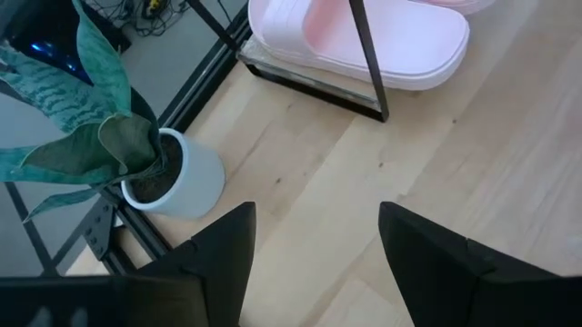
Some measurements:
1. The pink slide at (382, 32): left or right of the hand?
A) right
B) left
A
2. Based on the hand-eye camera, up or down to aim at the pink slide at (382, 32)?
A) down
B) up
B
3. What is the depth gap between the gripper fingertips and the pink slide at (382, 32), along the approach direction only?
A) 375 mm
B) 210 mm
C) 118 mm
D) 66 mm
B
